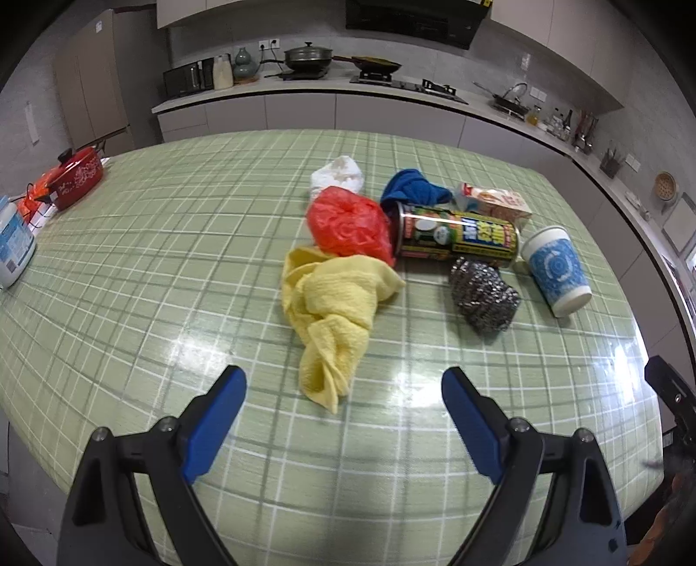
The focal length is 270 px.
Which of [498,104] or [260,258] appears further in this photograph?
[498,104]

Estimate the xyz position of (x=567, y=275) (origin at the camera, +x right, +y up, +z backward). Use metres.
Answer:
(0.229, 0.022, -0.194)

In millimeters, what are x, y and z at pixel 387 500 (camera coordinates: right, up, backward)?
(30, -130, -132)

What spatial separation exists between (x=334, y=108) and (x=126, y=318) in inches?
60.86

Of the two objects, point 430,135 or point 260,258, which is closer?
point 260,258

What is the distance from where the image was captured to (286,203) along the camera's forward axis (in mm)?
303

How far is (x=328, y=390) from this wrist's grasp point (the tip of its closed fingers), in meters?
0.036

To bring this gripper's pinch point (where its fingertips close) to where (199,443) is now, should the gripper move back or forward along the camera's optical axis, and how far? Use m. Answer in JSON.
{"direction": "back", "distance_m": 0.064}

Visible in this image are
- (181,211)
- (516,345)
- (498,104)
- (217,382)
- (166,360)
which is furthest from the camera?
(498,104)

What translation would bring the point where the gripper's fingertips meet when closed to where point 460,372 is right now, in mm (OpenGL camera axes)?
(51, 3, 28)

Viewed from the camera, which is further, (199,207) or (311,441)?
(199,207)

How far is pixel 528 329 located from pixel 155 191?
538 mm

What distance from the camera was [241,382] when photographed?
0.108 meters

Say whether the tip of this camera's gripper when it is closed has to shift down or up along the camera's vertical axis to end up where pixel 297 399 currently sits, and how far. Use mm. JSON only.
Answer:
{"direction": "down", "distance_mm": 36}

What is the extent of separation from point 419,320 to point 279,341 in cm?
11.5

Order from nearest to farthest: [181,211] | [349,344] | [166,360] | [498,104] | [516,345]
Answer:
[349,344] < [166,360] < [516,345] < [181,211] < [498,104]

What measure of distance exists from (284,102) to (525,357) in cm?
167.3

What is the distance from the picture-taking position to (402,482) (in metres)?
0.139

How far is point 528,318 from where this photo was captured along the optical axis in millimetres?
220

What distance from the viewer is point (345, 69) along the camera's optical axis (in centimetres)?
137.7

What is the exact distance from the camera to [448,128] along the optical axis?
125.0 cm

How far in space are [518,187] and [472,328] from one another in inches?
14.73

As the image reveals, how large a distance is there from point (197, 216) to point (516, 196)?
17.09 inches

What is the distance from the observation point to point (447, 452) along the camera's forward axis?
0.151 metres

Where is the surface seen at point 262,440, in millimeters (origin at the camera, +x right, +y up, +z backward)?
(-51, -95, -153)

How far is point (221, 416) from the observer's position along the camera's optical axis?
86mm

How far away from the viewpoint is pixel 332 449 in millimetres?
153
